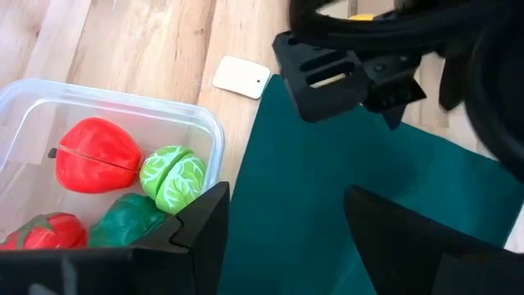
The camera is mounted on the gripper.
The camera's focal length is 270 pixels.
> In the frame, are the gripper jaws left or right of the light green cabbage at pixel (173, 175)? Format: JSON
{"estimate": "right"}
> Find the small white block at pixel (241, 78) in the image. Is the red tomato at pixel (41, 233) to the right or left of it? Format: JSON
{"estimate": "left"}
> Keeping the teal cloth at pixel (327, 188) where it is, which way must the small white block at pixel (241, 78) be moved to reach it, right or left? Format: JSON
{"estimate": "right"}
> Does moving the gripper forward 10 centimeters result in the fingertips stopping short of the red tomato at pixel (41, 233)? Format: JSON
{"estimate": false}
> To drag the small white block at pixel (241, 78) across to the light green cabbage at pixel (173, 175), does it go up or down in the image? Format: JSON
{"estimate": "down"}
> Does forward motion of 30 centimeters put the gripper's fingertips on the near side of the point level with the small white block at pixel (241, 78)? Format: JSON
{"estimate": false}
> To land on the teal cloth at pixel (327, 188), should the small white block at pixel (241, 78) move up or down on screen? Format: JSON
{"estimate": "down"}
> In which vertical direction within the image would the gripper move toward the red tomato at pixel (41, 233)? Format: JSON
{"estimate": "down"}
